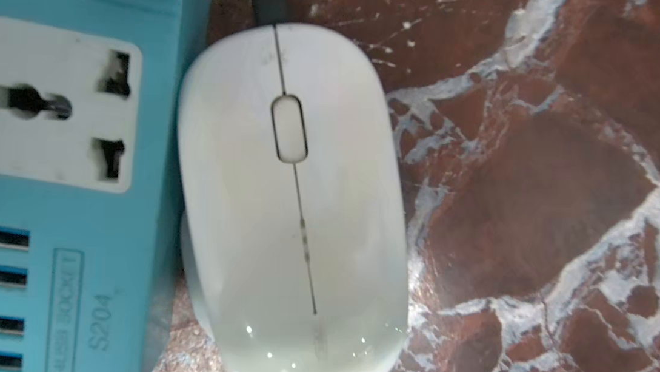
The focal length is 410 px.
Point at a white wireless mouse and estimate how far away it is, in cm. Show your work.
Location: (296, 248)
Opposite edges: (187, 223), (402, 210)
Span in the image = √((402 − 187)² + (223 − 210)²) = 215 px
Physical span ≈ 5.7 cm
Depth = focal length × physical span ÷ span in the image = 410 × 5.7 ÷ 215 = 10.9 cm
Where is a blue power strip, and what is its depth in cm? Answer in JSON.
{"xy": [62, 258], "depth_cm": 10.4}
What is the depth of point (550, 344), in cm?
15.6
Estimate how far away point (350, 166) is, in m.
0.105
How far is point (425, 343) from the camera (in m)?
0.151
